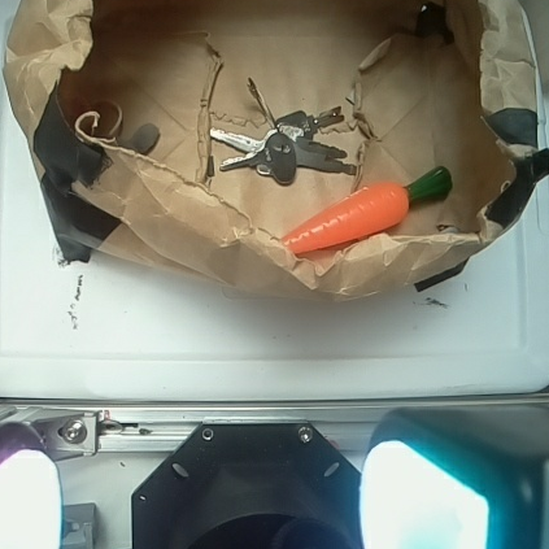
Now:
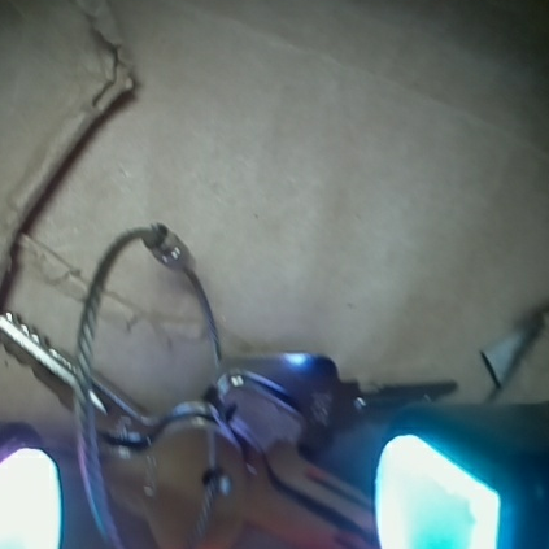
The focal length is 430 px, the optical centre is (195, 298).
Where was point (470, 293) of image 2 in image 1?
[335, 83]
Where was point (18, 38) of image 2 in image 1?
[185, 60]
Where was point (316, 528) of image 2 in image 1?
[319, 160]
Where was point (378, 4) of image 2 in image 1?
[278, 17]
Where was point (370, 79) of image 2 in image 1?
[284, 38]
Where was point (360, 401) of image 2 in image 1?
[316, 121]
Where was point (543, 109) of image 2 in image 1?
[336, 26]
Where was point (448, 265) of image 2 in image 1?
[325, 78]
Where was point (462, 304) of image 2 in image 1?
[334, 86]
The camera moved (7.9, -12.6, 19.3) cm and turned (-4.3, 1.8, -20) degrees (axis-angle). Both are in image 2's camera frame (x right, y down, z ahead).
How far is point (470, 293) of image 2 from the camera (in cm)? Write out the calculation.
Match in image 1: (335, 83)
Lens distortion: too large to triangulate
Estimated depth ~ 8.4 cm
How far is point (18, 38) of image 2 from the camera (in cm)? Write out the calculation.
Match in image 1: (185, 60)
Lens distortion: too large to triangulate
Estimated depth ~ 8.1 cm
